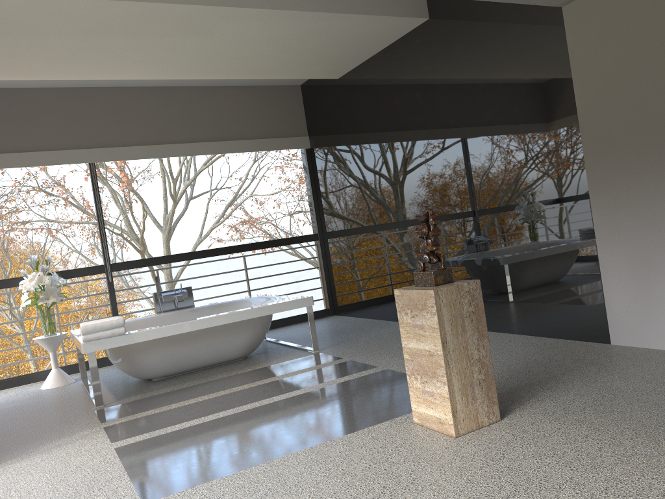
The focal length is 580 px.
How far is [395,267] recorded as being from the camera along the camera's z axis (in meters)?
6.08

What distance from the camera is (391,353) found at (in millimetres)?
4673

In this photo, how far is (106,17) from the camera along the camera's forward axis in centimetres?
408

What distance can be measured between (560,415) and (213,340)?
3.12m

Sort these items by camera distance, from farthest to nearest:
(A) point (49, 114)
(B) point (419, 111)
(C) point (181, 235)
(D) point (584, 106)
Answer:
(C) point (181, 235) → (A) point (49, 114) → (B) point (419, 111) → (D) point (584, 106)

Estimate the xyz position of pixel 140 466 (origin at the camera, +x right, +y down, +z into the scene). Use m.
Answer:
(-0.98, 1.13, 2.93)

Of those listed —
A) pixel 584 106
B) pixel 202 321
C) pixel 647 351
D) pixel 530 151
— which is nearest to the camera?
pixel 647 351

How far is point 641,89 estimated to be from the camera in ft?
11.5

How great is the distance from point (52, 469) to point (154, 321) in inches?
103

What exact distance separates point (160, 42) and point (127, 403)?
9.40ft

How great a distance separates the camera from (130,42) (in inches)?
181

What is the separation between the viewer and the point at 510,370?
3.66 m

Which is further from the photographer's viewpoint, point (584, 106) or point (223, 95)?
point (223, 95)

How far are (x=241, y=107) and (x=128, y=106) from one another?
1320mm

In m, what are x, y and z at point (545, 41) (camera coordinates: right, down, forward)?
(1.50, -1.42, 4.05)

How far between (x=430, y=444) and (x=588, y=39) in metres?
2.79

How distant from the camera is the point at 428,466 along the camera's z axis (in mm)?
2406

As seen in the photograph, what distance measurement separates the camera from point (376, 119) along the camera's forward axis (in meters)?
6.02

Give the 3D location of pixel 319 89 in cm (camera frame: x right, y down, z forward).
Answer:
(-15, -187, 698)

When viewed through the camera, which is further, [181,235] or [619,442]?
[181,235]

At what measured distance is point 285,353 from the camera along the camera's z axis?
17.6ft

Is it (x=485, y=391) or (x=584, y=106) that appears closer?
(x=485, y=391)

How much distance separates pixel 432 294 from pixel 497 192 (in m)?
2.26
